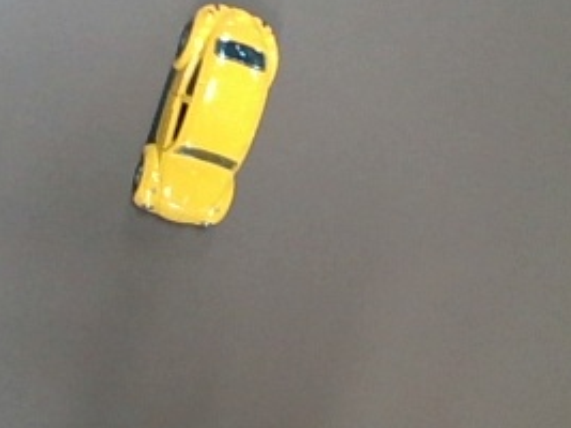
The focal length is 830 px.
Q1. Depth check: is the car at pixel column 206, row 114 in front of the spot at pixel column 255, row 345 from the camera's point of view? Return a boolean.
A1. true

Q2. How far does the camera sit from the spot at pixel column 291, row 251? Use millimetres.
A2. 450 mm

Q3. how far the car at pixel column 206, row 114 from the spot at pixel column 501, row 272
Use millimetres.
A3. 209 mm

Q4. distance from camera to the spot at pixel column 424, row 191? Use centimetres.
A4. 46.6 cm

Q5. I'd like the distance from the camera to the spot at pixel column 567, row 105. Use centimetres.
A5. 48.1 cm

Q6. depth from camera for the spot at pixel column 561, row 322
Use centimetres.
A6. 51.6 cm

